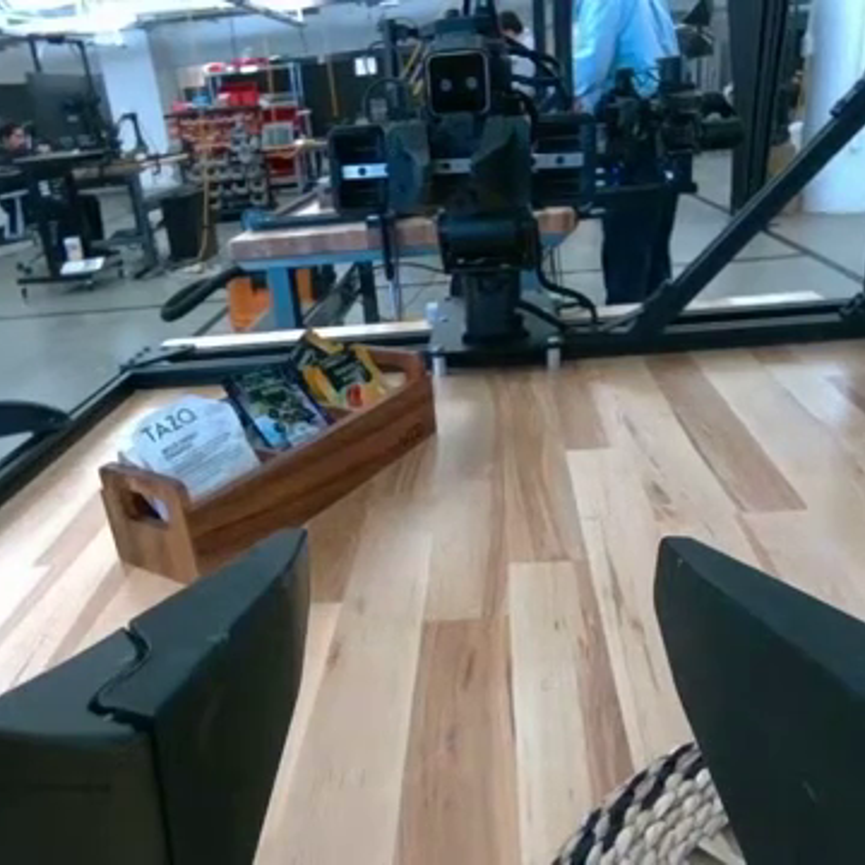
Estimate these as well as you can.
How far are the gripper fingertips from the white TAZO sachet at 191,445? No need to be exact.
15 in
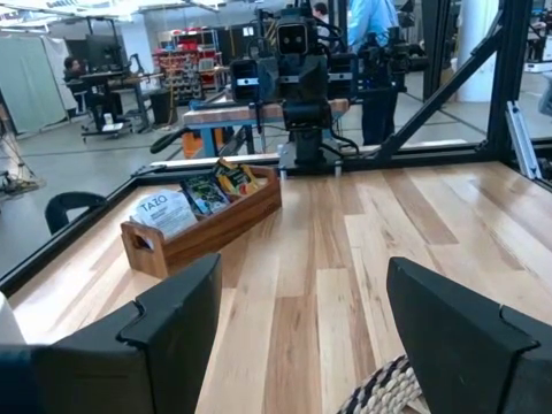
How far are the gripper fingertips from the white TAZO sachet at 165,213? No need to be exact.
15 in
